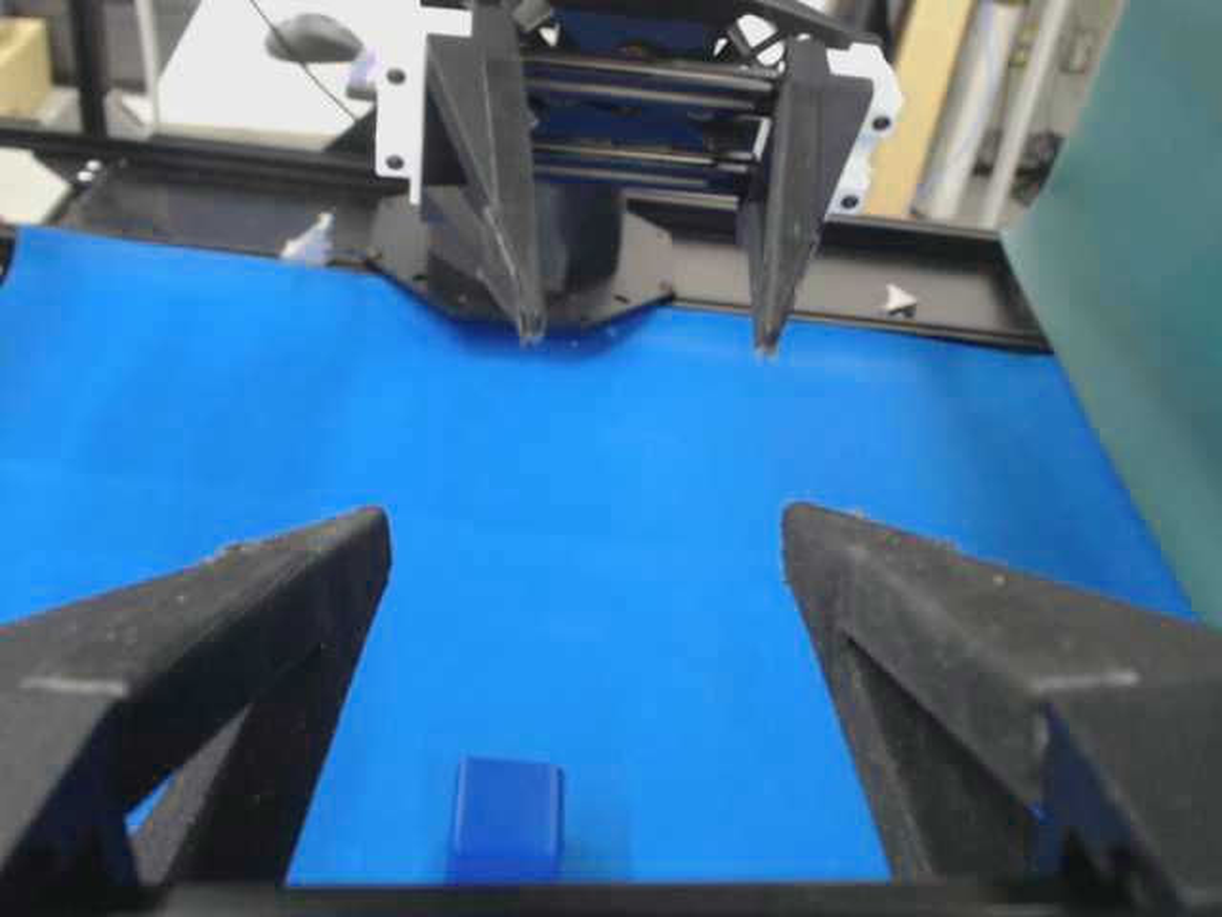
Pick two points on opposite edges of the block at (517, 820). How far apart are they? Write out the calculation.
Physical size ≈ 3.7 cm
Endpoints: (453, 820), (564, 820)
Size in pixels = 564 - 453 = 111 px
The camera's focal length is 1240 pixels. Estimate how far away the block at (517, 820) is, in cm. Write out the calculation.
Depth = focal length * physical size / size in pixels = 1240 * 3.7 / 111 = 41.3 cm
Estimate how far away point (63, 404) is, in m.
0.62
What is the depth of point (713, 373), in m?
0.75
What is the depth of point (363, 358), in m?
0.71
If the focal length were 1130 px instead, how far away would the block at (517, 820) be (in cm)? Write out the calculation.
Depth = focal length * physical size / size in pixels = 1130 * 3.7 / 111 = 37.7 cm
